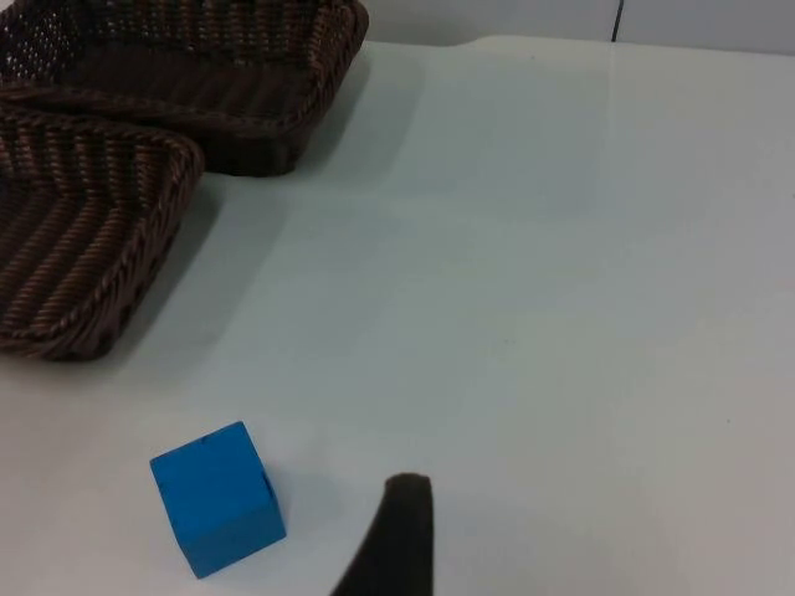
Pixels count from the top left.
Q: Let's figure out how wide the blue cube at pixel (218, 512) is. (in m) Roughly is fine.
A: 0.05 meters
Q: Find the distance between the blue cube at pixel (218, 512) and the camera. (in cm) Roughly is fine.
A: 37 centimeters
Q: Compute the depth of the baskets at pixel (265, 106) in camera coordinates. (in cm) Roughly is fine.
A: 63 centimeters
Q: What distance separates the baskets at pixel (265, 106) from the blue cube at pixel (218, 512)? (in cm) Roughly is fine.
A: 37 centimeters
